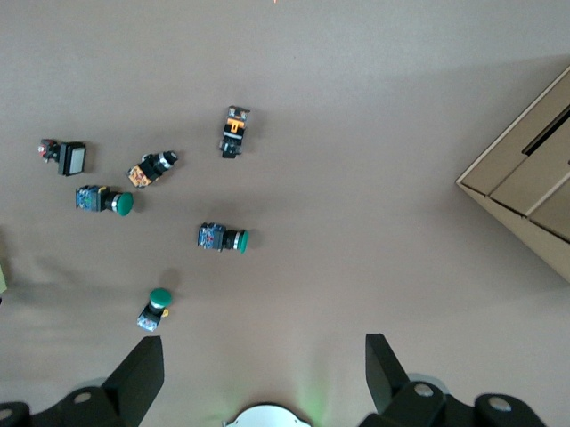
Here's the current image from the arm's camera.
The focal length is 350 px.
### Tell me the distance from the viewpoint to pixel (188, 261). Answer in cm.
Maybe 60.5 cm.

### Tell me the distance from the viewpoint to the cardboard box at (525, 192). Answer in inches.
Roughly 16.2 in.

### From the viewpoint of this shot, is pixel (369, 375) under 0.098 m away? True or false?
false

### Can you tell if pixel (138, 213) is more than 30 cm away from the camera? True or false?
true

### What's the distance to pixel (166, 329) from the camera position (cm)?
Its depth is about 65.6 cm.

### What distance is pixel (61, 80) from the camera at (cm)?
It's about 50.5 cm away.

